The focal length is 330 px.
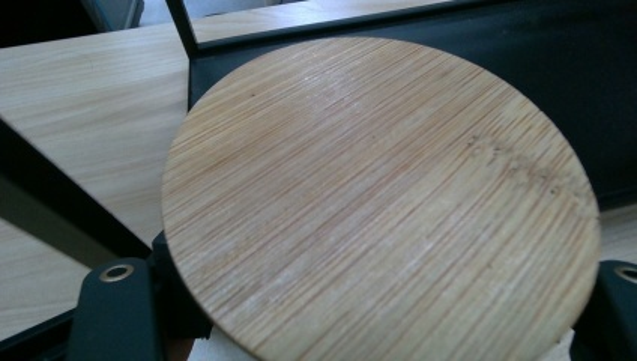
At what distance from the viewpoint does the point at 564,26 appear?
0.262 metres

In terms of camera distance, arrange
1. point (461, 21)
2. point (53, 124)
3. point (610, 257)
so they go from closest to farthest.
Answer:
point (610, 257) → point (53, 124) → point (461, 21)

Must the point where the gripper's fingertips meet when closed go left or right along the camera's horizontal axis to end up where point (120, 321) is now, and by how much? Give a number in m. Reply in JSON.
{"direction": "left", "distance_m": 0.047}

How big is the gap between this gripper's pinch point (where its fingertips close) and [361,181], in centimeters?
4.4

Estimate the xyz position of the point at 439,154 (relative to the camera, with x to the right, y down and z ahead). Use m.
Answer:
(0.028, -0.006, 0.073)

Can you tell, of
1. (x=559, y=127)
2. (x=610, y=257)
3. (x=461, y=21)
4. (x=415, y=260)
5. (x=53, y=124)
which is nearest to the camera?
(x=415, y=260)

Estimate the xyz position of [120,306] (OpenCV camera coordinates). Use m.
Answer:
(-0.038, 0.025, 0.063)

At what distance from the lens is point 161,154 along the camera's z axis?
211mm

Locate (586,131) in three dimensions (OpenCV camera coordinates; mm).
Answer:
(164, -29, 196)

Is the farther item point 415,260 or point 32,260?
point 32,260

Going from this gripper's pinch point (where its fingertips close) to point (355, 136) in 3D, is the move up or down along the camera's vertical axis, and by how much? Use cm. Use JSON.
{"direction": "up", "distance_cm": 1.7}

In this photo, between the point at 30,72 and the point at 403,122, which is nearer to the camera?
the point at 403,122

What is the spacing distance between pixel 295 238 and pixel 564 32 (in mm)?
309

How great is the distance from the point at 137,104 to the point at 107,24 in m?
1.430

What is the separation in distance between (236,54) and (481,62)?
0.615 feet

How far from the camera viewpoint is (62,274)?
164mm

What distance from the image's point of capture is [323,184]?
69 millimetres

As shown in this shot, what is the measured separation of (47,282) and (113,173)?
0.069 metres

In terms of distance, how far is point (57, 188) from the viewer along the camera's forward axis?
70 millimetres

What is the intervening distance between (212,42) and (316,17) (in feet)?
0.336

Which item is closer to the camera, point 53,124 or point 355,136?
point 355,136

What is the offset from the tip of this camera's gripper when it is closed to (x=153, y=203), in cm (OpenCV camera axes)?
(-10.5, 0.7, 7.5)

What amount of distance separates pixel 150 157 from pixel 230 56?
0.103m

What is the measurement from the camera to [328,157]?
0.237 ft

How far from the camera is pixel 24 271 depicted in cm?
16.6

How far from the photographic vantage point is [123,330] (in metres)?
0.057

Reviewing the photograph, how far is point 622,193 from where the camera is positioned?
16.8 centimetres
